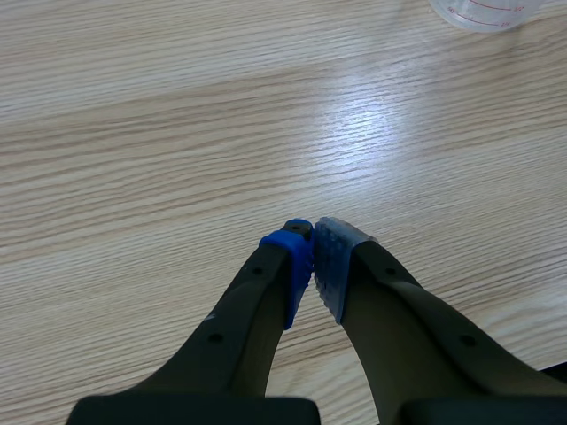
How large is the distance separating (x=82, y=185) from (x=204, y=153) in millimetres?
68

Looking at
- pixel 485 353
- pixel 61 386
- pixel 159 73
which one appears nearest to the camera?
pixel 485 353

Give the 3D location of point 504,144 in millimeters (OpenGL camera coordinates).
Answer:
(131, 45, -207)

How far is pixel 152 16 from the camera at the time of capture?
0.221m

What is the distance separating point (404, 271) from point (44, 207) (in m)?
0.187

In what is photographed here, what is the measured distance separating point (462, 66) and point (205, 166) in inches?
6.82

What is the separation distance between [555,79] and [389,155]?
0.125 meters

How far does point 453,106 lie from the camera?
0.212 metres

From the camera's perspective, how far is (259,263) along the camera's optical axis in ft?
0.348

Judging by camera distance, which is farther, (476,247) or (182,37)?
(182,37)

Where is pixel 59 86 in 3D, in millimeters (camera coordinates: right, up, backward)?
(-135, 80, -205)

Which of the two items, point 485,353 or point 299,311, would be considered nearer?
point 485,353

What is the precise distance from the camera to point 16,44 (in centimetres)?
21.1

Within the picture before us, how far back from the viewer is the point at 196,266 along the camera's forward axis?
0.182 meters

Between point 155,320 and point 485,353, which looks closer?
point 485,353

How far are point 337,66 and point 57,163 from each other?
0.570 ft

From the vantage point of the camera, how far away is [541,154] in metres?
0.206

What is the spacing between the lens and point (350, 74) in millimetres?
215

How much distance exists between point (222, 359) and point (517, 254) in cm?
18.5

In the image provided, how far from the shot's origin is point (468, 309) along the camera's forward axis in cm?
18.2

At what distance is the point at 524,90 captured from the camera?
0.713ft

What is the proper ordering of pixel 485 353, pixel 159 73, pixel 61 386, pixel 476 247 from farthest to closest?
pixel 159 73 → pixel 476 247 → pixel 61 386 → pixel 485 353

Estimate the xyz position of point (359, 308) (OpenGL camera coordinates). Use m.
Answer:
(0.023, -0.028, -0.110)
